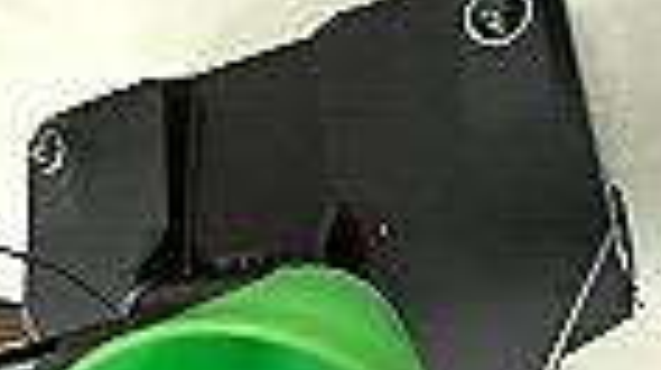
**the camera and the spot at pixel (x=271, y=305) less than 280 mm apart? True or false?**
True.

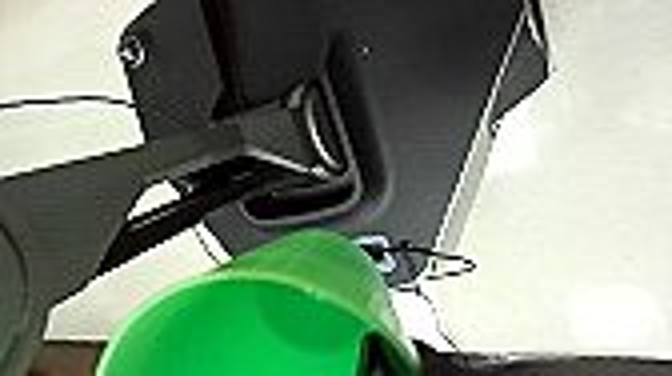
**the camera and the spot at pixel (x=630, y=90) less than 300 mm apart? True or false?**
False.

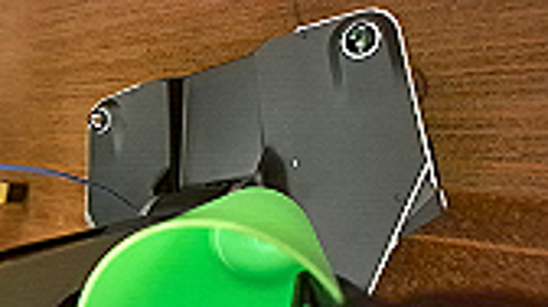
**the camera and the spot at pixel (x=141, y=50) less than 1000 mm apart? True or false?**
True.

